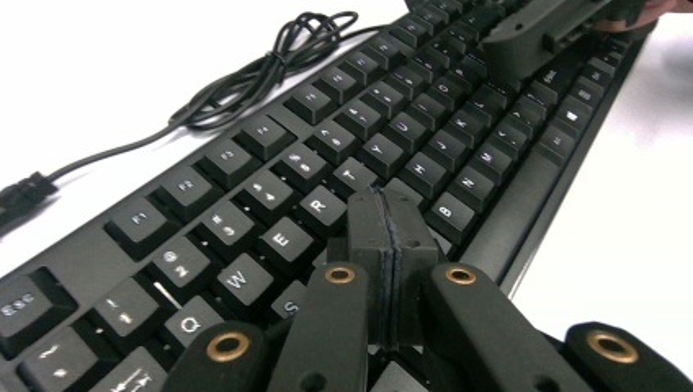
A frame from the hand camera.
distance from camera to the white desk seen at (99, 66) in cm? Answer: It's roughly 18.6cm from the lens.
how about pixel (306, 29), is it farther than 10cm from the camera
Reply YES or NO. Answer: YES
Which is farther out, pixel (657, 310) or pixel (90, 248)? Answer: Pixel (657, 310) is the farther one.
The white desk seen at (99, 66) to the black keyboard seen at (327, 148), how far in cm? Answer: About 13.8cm, straight-line.
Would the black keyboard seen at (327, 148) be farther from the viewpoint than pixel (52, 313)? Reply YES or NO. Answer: YES
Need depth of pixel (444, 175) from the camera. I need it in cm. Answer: About 14.9cm from the camera.
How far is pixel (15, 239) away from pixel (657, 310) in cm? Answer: My estimate is 25.6cm.
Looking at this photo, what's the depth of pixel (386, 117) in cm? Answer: Somewhere near 16.6cm.
